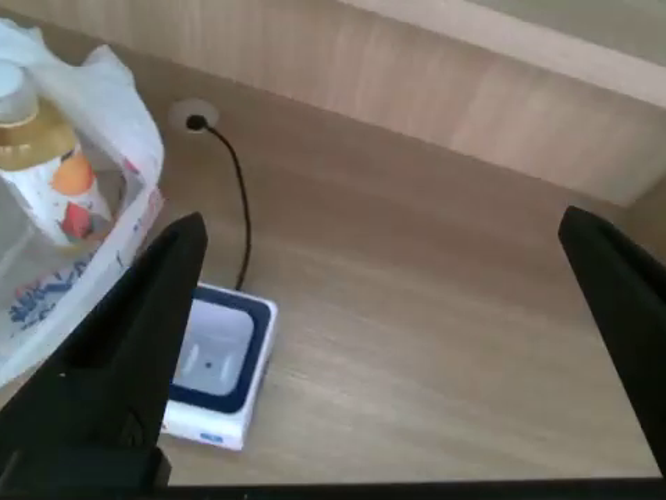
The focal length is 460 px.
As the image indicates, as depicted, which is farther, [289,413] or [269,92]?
[269,92]

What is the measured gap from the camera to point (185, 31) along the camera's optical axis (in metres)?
0.566

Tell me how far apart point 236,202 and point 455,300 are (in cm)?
26.0

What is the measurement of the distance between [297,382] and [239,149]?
286 millimetres

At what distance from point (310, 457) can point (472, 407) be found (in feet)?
0.521

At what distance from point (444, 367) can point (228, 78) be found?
1.501 ft

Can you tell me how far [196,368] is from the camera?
0.338 meters

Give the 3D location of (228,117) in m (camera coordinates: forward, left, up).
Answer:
(0.569, 0.131, 0.166)

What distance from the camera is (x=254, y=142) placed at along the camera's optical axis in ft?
1.812

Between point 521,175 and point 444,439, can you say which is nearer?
point 444,439

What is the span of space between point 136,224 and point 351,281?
0.212 metres

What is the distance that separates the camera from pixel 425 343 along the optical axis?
1.472ft

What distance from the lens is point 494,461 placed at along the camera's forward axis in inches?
15.77

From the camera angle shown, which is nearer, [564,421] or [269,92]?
[564,421]

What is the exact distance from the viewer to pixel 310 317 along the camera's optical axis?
0.445 metres

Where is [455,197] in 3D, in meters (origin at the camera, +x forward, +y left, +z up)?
(0.559, -0.153, 0.065)

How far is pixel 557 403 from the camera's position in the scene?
1.436 feet

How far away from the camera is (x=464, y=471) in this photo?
393 millimetres

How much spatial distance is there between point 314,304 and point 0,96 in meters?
0.297

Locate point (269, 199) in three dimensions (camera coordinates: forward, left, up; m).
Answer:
(0.512, 0.071, 0.057)

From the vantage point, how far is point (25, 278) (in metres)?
0.395
